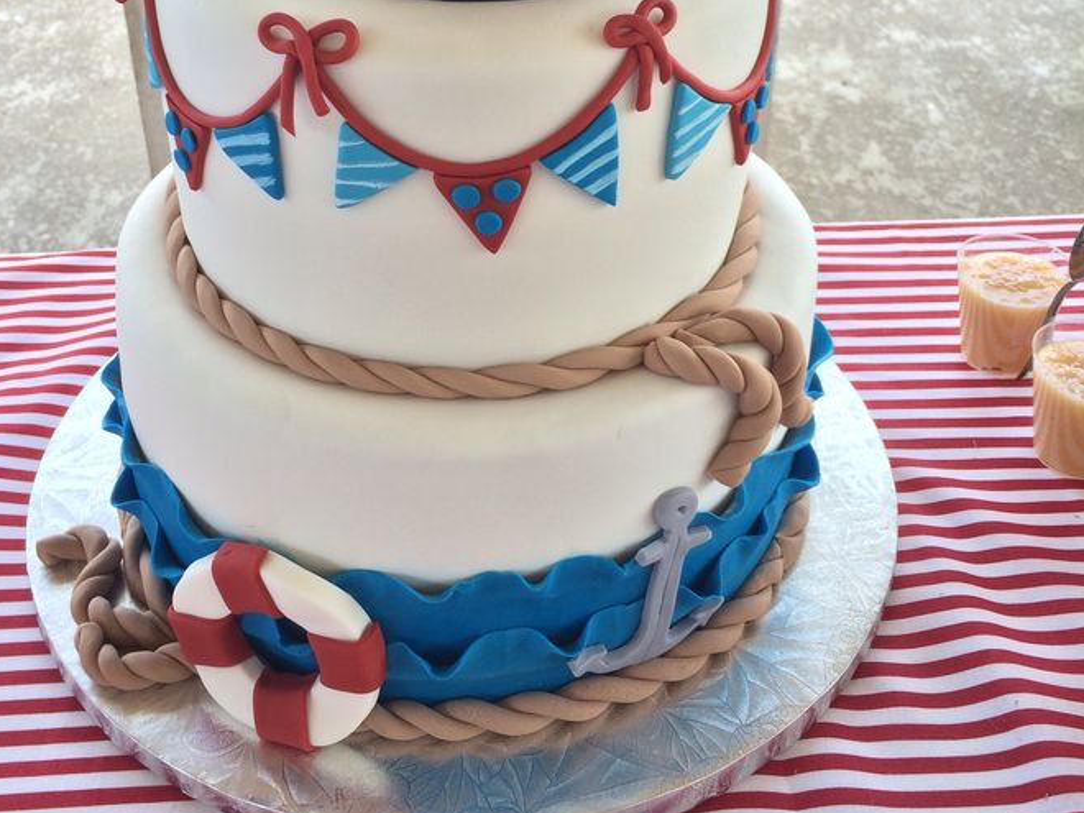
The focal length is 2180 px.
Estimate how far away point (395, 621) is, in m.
0.79
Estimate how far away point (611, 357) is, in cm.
77.2
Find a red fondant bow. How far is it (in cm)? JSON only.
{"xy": [306, 58], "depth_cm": 72.3}
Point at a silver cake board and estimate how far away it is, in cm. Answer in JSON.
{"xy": [508, 771], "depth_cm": 79.7}
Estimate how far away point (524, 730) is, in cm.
80.2
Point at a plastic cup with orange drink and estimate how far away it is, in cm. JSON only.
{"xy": [1005, 298], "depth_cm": 101.8}
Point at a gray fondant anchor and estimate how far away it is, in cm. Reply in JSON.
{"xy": [659, 590], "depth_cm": 80.1}
